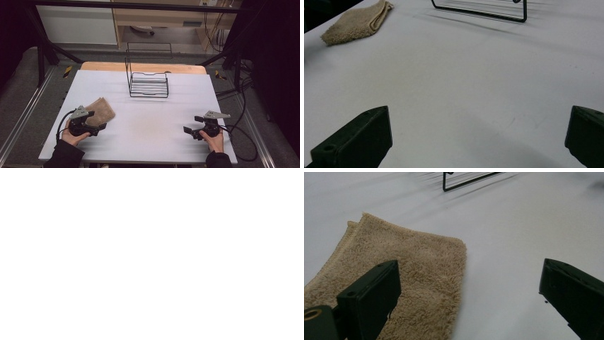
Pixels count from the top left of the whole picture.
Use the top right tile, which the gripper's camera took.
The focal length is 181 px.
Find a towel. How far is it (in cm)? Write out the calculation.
Location: (356, 21)
Edge pixels: (322, 34), (387, 14)
Apparent size = sqrt((387 - 322)**2 + (34 - 14)**2) = 68 px
Physical size ~ 15.3 cm
Depth = focal length * physical size / apparent size = 181 * 15.3 / 68 = 40.7 cm
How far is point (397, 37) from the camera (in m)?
0.319
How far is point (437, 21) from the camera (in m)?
0.313
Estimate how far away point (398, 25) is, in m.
0.352
